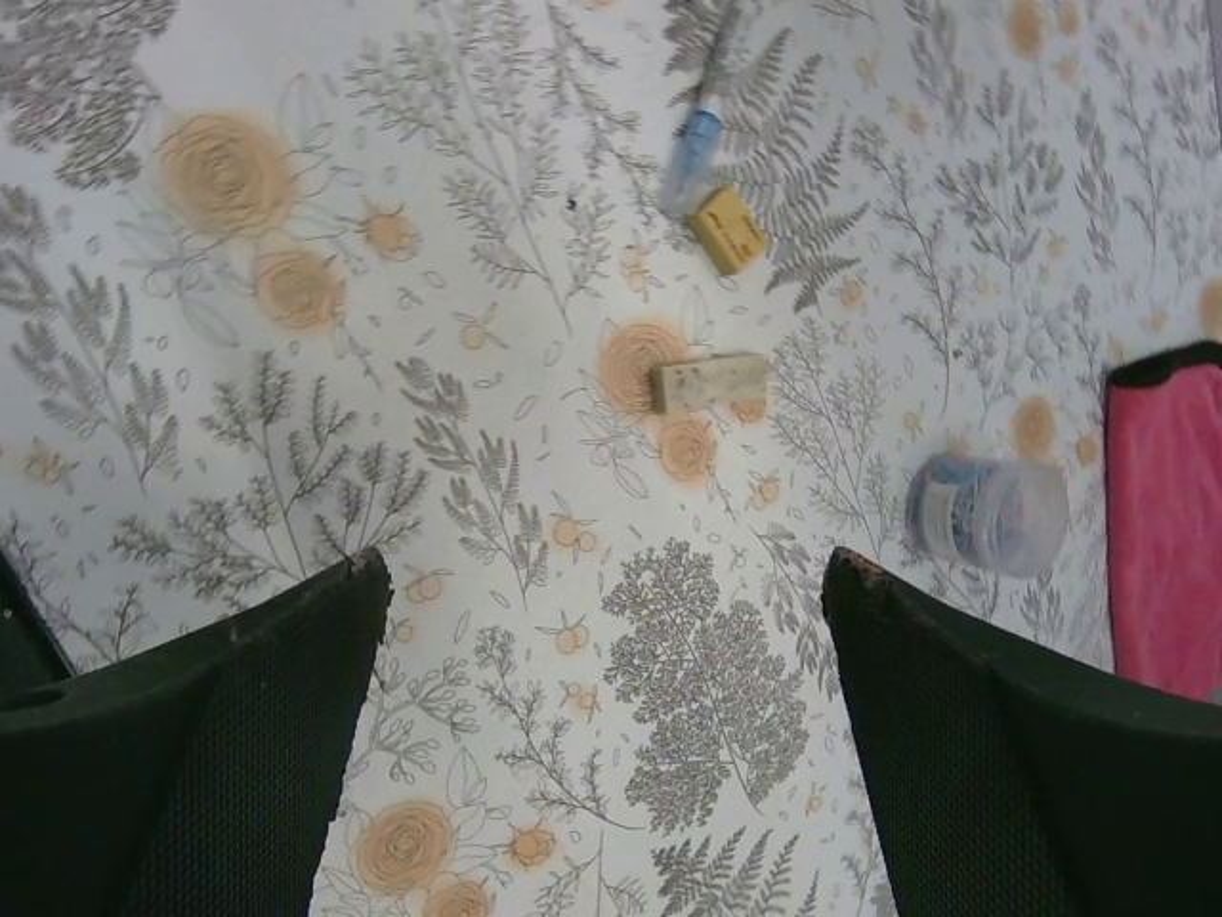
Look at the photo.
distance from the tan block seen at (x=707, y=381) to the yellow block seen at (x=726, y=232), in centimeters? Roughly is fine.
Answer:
It's about 6 centimeters.
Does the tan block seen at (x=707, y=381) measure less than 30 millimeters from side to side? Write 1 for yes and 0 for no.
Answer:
1
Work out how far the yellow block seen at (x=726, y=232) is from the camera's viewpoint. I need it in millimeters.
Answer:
322 millimeters.
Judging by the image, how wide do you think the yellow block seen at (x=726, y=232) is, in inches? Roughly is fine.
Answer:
1 inch
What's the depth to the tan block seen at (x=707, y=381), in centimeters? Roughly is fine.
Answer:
The tan block seen at (x=707, y=381) sits about 33 centimeters away.
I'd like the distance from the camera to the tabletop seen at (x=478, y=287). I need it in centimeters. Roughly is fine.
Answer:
Close to 29 centimeters.
